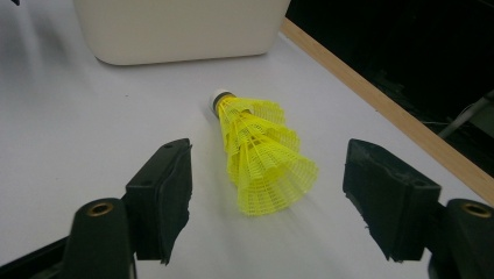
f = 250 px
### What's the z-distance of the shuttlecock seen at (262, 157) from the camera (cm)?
approximately 18.2 cm

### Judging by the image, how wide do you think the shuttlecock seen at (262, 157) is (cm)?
approximately 5.7 cm

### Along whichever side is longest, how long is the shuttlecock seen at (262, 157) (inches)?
approximately 3.9 in

